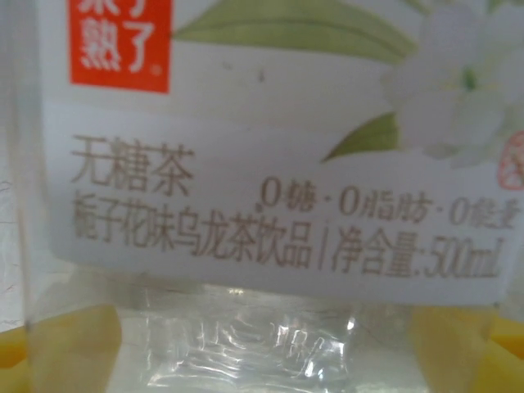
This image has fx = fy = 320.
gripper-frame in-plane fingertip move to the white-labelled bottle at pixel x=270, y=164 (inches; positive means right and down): (0.1, -1.8)
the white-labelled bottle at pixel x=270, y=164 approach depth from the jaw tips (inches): 0.3
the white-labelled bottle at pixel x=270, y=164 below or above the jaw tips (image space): above
